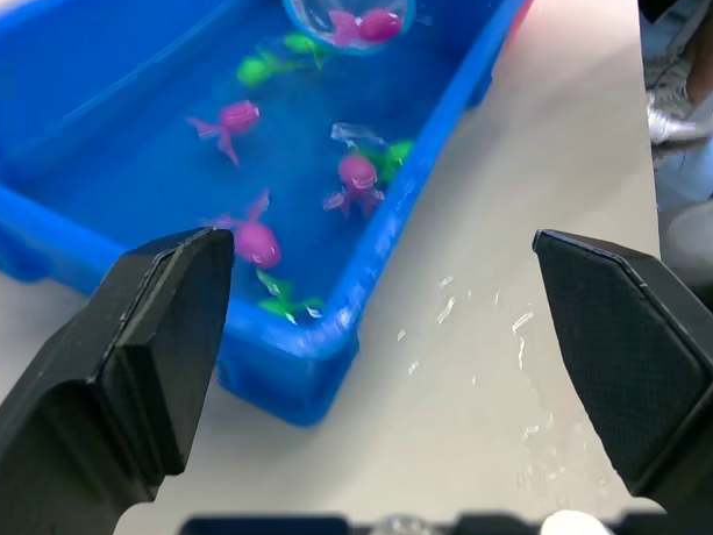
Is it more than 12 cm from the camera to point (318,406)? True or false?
true
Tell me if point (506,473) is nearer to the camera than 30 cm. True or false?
true
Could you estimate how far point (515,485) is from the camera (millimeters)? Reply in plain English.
Looking through the camera, point (515,485) is about 193 mm away.
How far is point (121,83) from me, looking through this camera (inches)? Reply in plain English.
Seen from the camera, point (121,83) lies at a depth of 9.1 in.
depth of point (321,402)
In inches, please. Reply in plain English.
Point (321,402) lies at roughly 7.3 in from the camera.
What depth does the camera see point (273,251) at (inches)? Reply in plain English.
Point (273,251) appears at a camera distance of 8.3 in.
